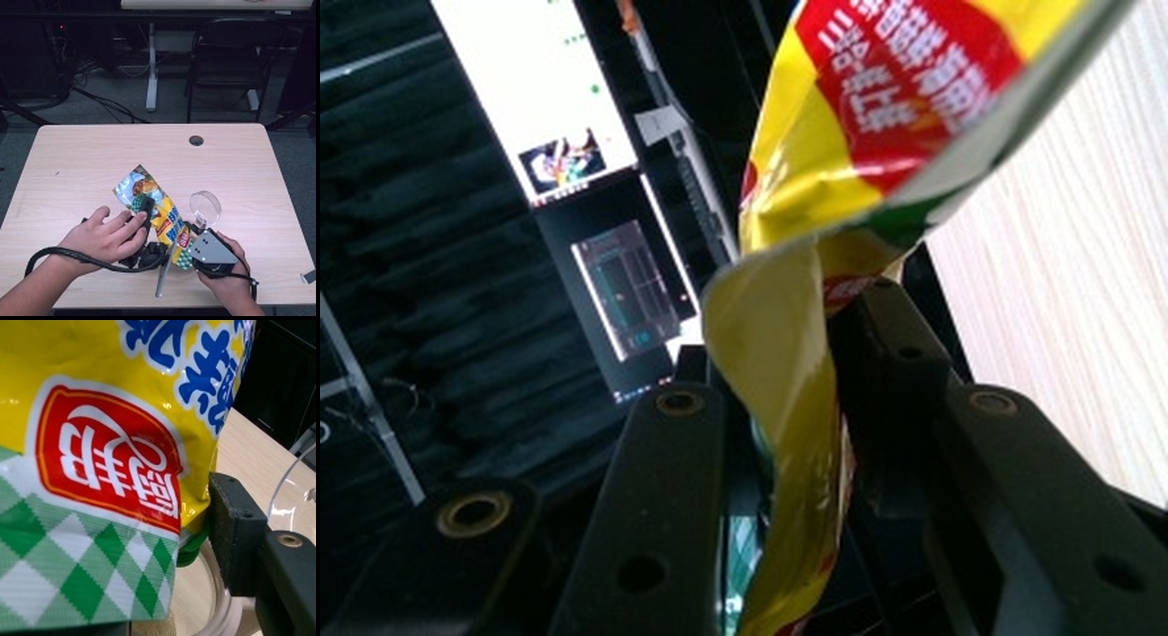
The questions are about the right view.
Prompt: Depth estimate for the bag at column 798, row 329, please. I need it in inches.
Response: Around 2.9 in.

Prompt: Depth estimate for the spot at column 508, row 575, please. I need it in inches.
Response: Around 2.1 in.

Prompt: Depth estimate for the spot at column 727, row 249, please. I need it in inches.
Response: Around 59.8 in.

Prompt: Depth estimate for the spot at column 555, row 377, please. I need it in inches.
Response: Around 84.2 in.

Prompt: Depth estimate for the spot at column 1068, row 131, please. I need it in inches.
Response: Around 12.3 in.

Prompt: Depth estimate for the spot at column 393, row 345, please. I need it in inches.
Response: Around 83.4 in.

